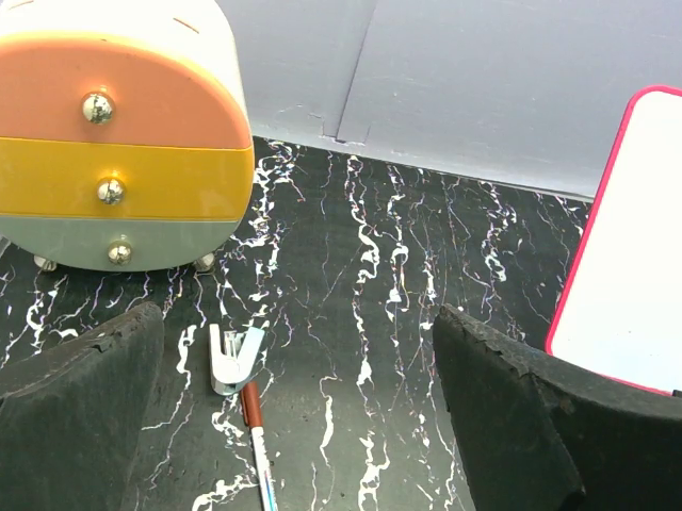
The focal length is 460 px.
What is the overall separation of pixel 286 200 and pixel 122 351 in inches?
19.37

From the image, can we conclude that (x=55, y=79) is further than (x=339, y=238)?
No

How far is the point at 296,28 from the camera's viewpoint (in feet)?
1.924

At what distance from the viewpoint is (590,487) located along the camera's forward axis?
0.235 feet

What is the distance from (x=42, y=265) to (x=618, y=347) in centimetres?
59.3

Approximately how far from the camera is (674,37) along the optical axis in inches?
24.04

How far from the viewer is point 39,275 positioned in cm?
43.6

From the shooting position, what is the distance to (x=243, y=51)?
0.605 meters

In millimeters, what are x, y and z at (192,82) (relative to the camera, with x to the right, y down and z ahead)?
(-104, -121, 315)

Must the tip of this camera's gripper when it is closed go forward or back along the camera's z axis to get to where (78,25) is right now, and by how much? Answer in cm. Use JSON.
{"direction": "forward", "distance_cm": 13.4}

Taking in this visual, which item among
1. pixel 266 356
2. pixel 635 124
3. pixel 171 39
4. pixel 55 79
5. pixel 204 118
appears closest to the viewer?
pixel 55 79

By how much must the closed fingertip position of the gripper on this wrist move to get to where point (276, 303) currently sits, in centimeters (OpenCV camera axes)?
(-5.5, 3.2, 33.8)

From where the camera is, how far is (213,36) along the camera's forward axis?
36.8cm

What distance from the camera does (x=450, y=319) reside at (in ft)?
0.445

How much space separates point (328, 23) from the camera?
584mm

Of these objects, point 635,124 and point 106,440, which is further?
point 635,124

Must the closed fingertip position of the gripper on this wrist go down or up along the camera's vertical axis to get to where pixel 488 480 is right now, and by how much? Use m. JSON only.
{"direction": "down", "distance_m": 0.033}

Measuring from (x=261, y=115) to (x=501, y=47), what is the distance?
1.100 feet

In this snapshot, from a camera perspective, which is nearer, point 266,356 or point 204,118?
point 204,118

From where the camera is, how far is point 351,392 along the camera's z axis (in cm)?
44.3

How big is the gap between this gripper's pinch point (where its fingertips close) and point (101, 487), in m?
0.072

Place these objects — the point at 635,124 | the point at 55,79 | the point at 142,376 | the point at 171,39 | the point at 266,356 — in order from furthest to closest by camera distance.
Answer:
1. the point at 635,124
2. the point at 266,356
3. the point at 171,39
4. the point at 55,79
5. the point at 142,376

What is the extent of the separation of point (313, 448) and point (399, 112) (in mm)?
479

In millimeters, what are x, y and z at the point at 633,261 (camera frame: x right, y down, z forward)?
(295, 6, 488)

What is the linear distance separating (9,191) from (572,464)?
40.3 cm

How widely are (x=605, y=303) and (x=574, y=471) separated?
48.0 cm

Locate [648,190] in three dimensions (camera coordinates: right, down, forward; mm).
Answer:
(305, -65, 481)
